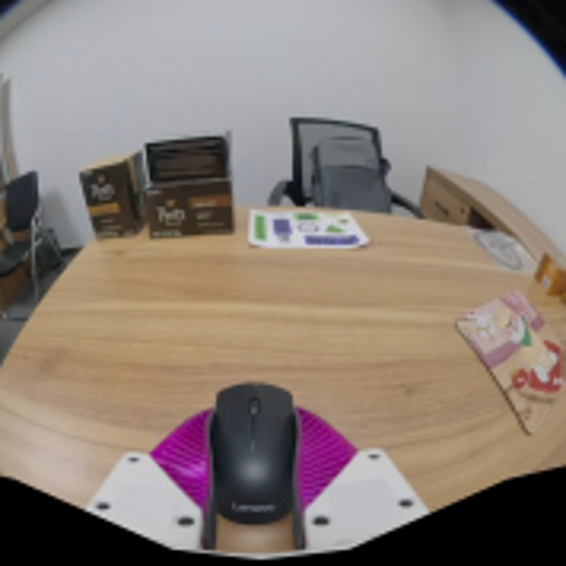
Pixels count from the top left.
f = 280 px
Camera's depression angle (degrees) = 38 degrees
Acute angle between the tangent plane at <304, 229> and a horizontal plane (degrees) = 0 degrees
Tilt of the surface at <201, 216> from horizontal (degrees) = 86 degrees
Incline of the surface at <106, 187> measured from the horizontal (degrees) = 89 degrees
